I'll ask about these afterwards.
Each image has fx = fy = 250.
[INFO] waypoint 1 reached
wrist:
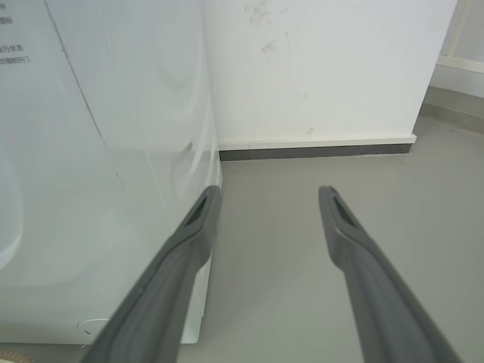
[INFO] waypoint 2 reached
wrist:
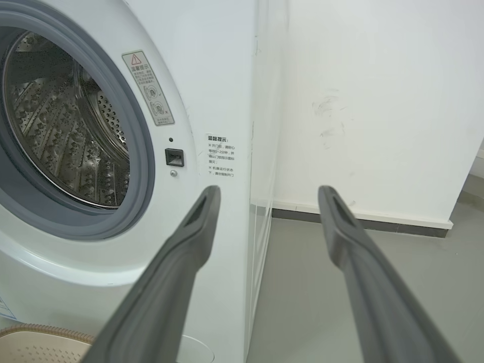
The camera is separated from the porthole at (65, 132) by 695 mm.
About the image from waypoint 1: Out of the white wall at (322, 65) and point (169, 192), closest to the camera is point (169, 192).
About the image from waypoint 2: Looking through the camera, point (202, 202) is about 102 mm away.
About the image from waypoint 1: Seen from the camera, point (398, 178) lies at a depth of 781 mm.
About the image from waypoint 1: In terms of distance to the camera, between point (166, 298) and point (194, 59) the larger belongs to point (194, 59).
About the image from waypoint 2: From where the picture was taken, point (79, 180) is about 684 mm away.
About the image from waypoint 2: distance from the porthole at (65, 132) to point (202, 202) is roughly 759 mm
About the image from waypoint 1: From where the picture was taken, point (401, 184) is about 759 mm away.
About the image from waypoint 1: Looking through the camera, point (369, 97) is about 760 mm away.
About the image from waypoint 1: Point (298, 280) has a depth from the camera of 538 mm.
